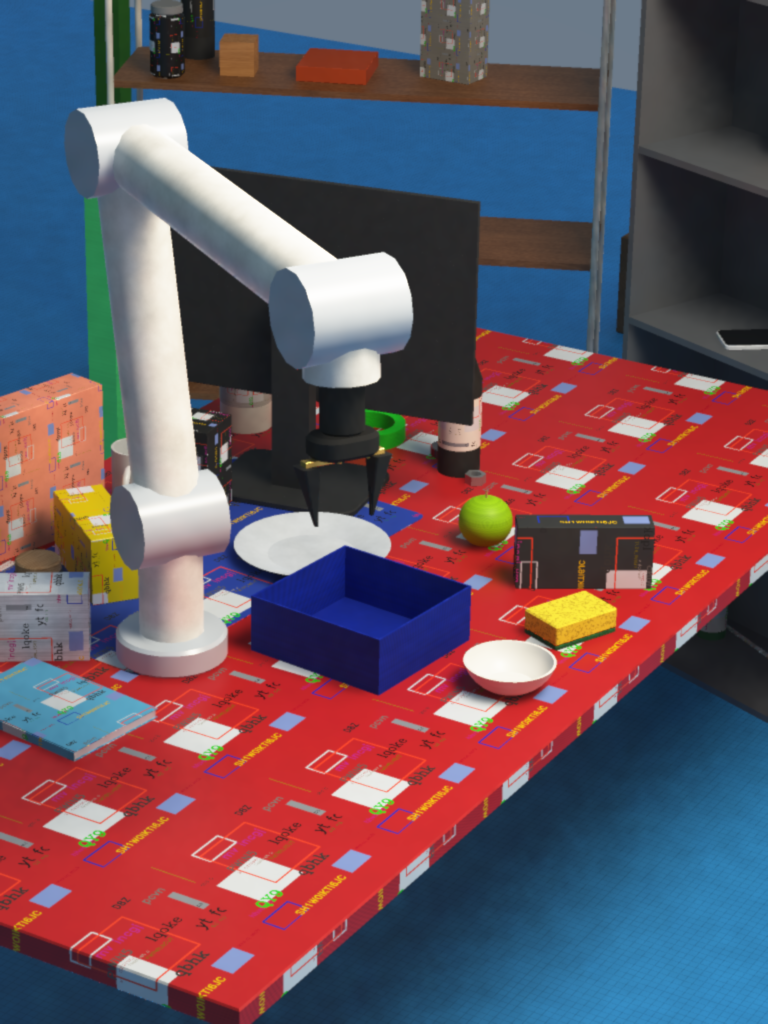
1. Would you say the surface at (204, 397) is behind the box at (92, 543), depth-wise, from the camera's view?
Yes
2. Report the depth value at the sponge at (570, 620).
3.38 m
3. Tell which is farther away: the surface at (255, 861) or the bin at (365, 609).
The bin at (365, 609)
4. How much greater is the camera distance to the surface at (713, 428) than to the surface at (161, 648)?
0.77 m
